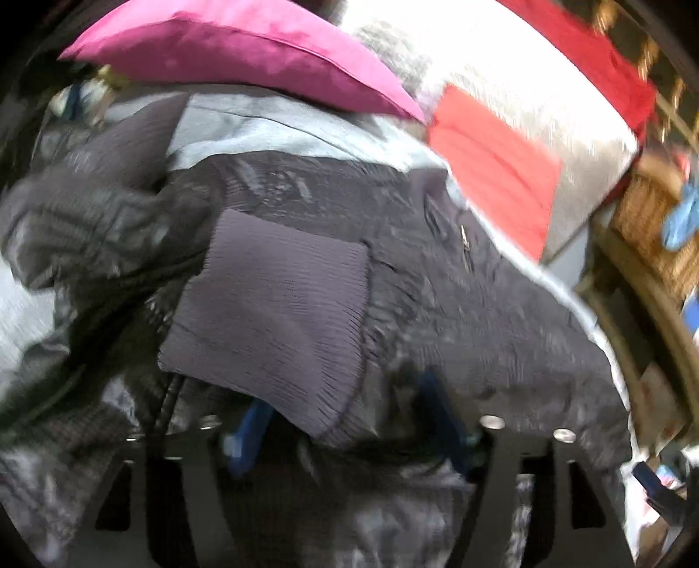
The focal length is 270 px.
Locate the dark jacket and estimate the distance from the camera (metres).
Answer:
[437,315], 0.156 metres

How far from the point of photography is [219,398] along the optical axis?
85 millimetres

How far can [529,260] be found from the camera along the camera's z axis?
1.279 feet

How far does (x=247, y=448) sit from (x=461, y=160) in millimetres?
557

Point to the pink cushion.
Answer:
(227, 53)

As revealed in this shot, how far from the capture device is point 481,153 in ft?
1.478

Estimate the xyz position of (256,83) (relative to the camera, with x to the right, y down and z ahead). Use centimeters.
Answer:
(-9.0, -21.3, 18.4)

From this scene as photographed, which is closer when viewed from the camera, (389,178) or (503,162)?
(389,178)

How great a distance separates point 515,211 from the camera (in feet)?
1.494

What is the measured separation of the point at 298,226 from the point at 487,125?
577 mm

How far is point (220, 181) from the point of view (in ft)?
0.489

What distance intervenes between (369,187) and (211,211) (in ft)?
0.421

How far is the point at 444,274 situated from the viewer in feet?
0.601

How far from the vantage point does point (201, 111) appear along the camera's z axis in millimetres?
179

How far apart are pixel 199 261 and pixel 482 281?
0.672ft

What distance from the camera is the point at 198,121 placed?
181 mm

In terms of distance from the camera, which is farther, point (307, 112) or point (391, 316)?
point (307, 112)

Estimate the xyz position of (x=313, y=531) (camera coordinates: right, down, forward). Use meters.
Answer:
(-0.012, 0.075, 0.064)

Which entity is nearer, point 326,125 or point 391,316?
point 391,316
